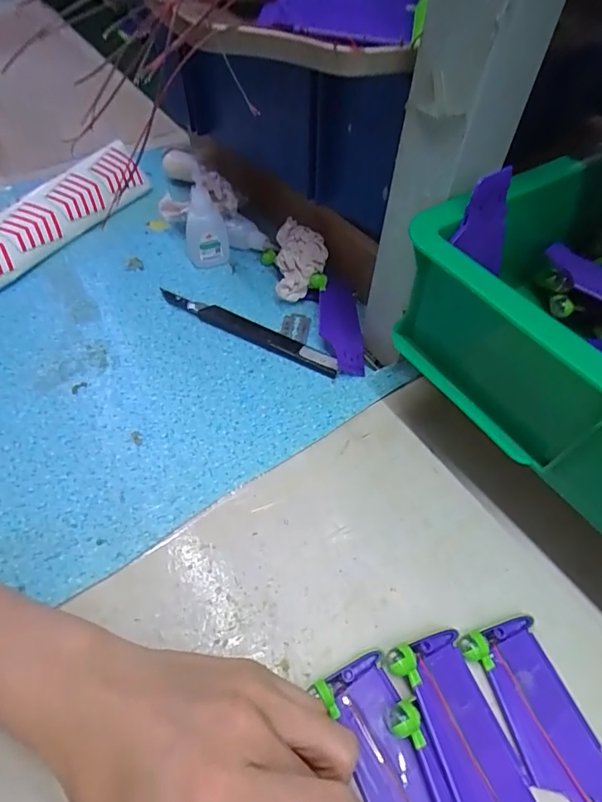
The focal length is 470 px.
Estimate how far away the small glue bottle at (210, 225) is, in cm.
41.1
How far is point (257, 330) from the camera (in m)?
0.361
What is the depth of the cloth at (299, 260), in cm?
38.6
